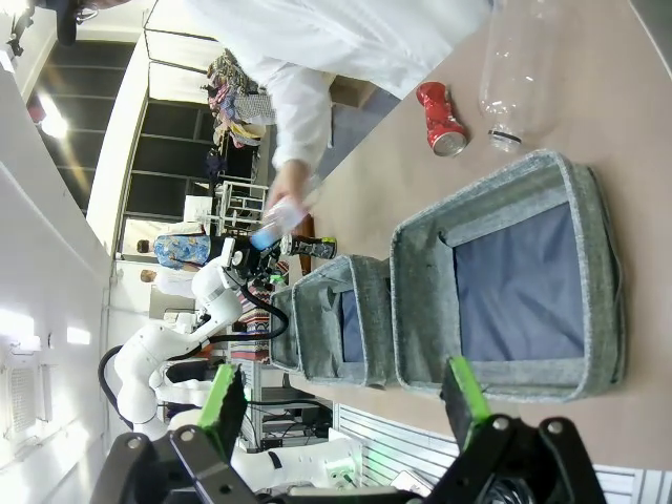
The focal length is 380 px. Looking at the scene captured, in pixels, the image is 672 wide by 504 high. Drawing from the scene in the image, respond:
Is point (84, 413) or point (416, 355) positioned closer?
point (416, 355)

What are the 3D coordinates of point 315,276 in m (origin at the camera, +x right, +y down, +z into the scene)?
(-0.041, 0.034, 0.738)

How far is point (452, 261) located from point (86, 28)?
6408 millimetres

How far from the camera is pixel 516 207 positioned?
0.412 meters

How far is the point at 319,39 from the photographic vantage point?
1.969 feet

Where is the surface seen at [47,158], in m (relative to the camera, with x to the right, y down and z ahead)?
(-2.532, -0.886, 2.569)

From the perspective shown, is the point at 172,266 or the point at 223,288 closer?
the point at 223,288

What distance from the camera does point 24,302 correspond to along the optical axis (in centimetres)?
231.1

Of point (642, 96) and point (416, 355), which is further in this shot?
point (416, 355)

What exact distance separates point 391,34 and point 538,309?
0.498 metres

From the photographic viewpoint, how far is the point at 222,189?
210.92 inches

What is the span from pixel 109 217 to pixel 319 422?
433.1 cm

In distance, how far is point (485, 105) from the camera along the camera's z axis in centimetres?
48.1

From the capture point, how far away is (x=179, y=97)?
18.527ft

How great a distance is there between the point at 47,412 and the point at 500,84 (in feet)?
12.239

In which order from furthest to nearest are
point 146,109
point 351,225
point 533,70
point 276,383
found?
point 146,109, point 276,383, point 351,225, point 533,70

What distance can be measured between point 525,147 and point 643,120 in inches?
6.50

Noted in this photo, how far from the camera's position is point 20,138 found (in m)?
2.002

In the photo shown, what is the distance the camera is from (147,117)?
5606mm

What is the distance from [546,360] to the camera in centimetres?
35.8

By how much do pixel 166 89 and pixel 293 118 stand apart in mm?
5993

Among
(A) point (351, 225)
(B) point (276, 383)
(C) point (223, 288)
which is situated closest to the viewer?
(A) point (351, 225)

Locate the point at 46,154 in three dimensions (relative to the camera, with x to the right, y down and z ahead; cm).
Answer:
(-251.7, -90.6, 253.4)
